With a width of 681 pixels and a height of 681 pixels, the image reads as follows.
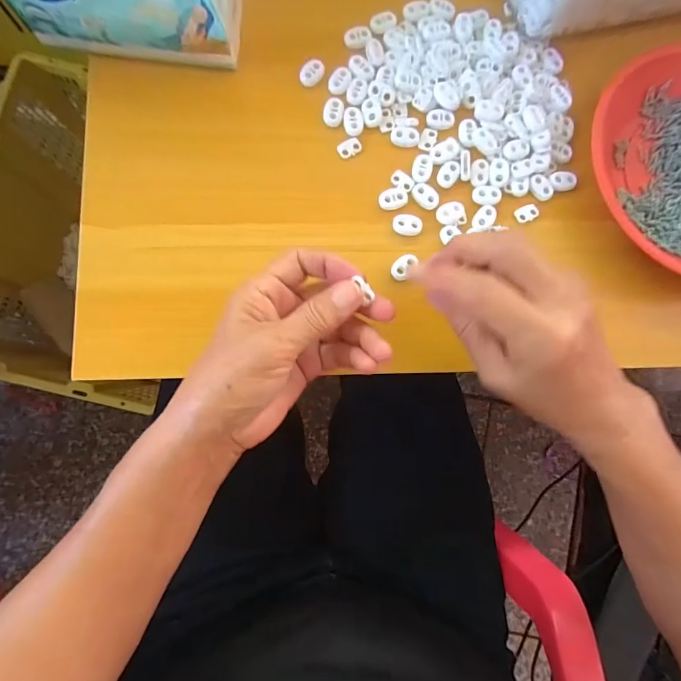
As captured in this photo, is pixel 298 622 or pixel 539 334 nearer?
pixel 539 334

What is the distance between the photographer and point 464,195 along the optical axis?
12.29 inches

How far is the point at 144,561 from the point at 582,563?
1.647 ft

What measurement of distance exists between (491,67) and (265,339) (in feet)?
0.962

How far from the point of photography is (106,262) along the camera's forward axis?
29.1 cm

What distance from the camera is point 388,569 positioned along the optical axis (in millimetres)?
377

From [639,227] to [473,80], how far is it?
173mm

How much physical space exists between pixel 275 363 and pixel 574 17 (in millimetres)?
355

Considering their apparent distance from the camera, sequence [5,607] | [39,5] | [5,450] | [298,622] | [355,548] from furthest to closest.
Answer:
[5,450] > [355,548] > [298,622] > [39,5] > [5,607]

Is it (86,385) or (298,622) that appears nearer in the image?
(298,622)

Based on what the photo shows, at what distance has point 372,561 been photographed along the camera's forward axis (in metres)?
0.381

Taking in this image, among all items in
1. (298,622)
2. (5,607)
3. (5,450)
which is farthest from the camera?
(5,450)

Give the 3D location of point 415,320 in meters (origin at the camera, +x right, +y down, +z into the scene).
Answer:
(0.053, -0.014, 0.280)

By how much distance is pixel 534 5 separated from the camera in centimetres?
30.0

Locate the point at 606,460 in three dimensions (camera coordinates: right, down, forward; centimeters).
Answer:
(15.8, 7.1, 23.7)

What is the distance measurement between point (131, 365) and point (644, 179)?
434 millimetres

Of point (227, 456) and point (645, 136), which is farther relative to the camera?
point (645, 136)

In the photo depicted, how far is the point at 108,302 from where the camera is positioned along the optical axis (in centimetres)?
29.3

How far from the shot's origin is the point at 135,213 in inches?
11.82

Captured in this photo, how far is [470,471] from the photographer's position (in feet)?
1.407

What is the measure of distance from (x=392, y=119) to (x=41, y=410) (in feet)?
2.655

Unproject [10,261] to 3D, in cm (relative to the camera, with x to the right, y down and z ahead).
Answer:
(-52.4, -12.6, 63.4)

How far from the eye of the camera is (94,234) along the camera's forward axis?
28.6 centimetres
